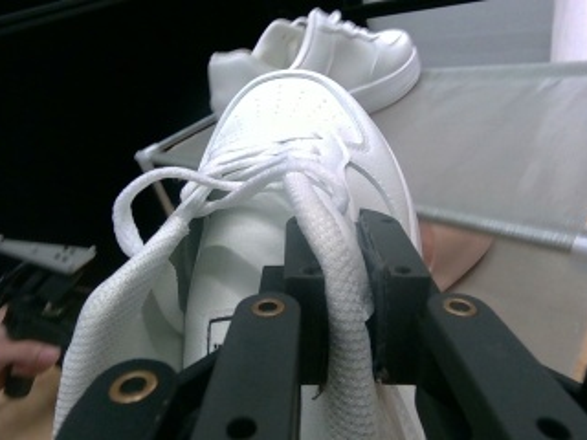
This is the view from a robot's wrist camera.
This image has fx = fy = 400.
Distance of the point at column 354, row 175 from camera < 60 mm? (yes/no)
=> No
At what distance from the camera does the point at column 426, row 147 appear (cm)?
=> Looks like 31.9 cm.
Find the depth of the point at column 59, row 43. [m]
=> 0.954 m, roughly.
